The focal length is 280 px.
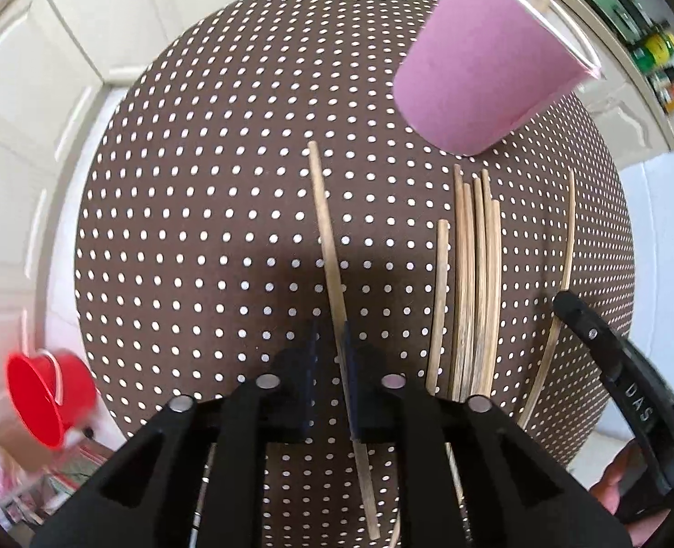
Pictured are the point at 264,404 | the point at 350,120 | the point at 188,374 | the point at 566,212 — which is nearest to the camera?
the point at 264,404

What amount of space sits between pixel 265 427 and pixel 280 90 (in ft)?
0.495

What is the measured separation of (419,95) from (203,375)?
172 mm

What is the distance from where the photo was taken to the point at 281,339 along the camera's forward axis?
12.0 centimetres

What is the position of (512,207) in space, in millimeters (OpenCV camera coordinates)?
(110, -40, 147)

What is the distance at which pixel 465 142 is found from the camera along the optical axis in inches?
5.04

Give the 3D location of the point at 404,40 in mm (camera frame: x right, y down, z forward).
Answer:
(50, -162, 143)

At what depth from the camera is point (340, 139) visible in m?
0.129

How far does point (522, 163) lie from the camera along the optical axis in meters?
0.152

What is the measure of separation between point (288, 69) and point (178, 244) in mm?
112

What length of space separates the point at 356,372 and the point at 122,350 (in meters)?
0.112

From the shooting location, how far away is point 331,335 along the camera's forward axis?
124mm

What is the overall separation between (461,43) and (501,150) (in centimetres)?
9.3

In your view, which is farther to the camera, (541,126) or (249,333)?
(541,126)

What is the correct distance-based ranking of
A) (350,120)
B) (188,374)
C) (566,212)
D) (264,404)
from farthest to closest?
(566,212) → (350,120) → (188,374) → (264,404)

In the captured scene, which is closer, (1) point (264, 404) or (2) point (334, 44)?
(1) point (264, 404)

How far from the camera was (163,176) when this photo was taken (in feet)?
0.368

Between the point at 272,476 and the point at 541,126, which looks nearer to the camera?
the point at 272,476

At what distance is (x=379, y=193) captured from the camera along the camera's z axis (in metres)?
0.131

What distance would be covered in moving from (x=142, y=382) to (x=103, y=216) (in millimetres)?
87

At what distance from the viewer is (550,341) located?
0.142 meters

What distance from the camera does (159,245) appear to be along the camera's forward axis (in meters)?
0.111

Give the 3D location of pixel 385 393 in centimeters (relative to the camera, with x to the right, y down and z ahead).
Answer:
(1.5, 3.6, 7.7)
